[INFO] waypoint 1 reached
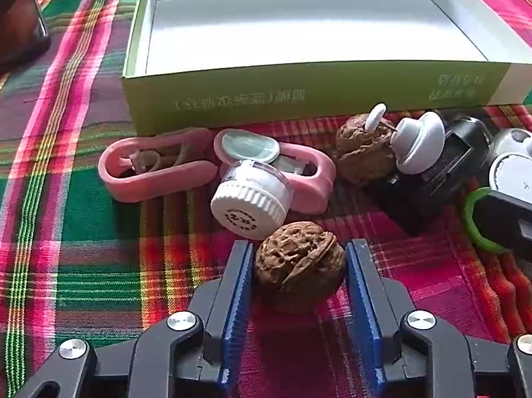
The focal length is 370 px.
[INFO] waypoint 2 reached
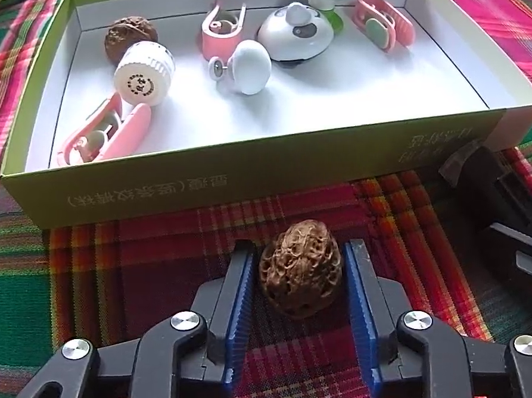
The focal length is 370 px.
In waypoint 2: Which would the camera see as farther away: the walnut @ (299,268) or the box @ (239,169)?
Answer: The box is more distant.
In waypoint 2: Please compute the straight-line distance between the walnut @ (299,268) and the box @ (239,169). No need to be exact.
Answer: Roughly 4 centimetres.
